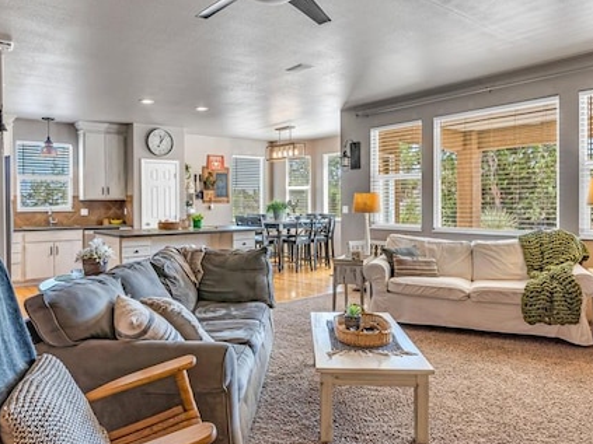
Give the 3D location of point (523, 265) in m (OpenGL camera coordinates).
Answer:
(2.13, -0.40, -4.49)

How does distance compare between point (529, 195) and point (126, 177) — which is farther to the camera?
point (126, 177)

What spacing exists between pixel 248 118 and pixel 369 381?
5.72m

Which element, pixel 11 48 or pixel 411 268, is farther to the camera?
pixel 411 268

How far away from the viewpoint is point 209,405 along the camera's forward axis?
6.18 feet

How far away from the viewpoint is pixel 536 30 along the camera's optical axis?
12.4 feet

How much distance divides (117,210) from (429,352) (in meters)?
6.09

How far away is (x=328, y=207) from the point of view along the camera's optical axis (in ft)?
31.3

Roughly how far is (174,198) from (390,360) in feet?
21.3

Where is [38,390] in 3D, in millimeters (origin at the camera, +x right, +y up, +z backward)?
(-718, -467, -1279)

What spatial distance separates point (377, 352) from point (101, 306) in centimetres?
141

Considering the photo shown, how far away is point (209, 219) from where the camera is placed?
9.29 meters

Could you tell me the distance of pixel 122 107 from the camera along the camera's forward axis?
6373 millimetres

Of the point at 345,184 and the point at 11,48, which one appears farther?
the point at 345,184

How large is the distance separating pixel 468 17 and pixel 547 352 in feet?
8.76

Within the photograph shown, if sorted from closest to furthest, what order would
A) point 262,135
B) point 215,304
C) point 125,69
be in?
point 215,304, point 125,69, point 262,135

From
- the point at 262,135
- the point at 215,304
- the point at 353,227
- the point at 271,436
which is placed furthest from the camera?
the point at 262,135

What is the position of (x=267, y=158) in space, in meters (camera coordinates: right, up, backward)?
(-0.65, 1.38, -10.04)

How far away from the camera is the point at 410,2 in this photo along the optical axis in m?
3.12

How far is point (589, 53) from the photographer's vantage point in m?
4.45

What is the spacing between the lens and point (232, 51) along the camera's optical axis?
159 inches

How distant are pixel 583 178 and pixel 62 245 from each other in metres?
6.91

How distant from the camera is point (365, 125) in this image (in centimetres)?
662
